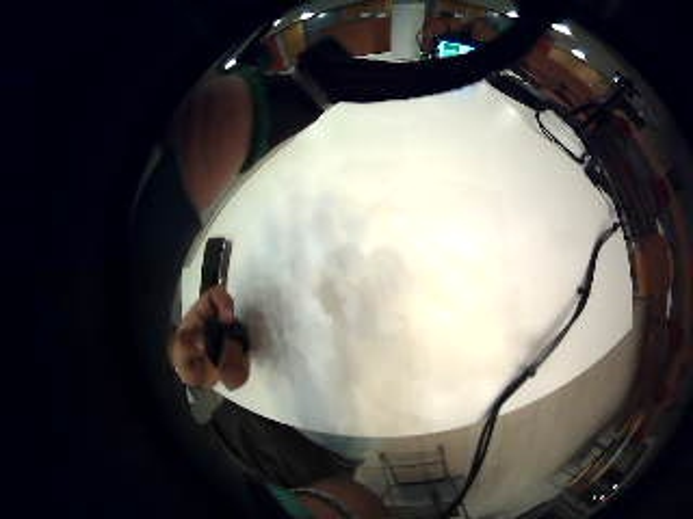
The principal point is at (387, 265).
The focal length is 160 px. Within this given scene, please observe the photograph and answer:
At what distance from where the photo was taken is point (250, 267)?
5.45 inches

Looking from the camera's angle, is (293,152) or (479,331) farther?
(293,152)

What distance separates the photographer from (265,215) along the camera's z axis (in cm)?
14.7

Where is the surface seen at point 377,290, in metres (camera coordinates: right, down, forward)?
(-0.007, 0.019, 0.122)

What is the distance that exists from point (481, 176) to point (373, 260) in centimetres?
13.2

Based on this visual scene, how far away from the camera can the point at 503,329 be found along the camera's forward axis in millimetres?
107

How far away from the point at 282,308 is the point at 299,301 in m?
0.021

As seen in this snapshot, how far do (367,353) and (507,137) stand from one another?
28.8cm

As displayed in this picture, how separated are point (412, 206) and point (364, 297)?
83 millimetres

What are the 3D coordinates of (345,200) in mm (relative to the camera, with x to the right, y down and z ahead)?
(-38, -58, 138)

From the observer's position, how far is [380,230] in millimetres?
129

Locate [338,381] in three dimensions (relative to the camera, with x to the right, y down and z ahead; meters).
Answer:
(-0.040, 0.096, 0.112)

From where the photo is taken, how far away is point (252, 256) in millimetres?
140

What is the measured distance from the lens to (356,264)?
12.7 centimetres

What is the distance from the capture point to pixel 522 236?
118mm

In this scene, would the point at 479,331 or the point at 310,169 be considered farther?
the point at 310,169

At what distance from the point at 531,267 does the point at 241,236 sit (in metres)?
0.300

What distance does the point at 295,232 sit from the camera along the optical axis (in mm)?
138

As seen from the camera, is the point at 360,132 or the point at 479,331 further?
the point at 360,132

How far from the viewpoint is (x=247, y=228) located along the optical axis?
0.485 ft

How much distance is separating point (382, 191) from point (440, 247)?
0.070 meters
